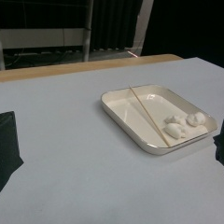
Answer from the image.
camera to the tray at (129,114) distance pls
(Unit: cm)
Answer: 34.2cm
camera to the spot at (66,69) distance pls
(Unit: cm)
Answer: 50.2cm
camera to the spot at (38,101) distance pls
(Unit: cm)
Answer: 33.4cm
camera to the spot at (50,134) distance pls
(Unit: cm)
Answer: 27.3cm
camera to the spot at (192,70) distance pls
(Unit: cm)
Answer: 57.9cm
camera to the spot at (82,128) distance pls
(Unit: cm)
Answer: 29.4cm
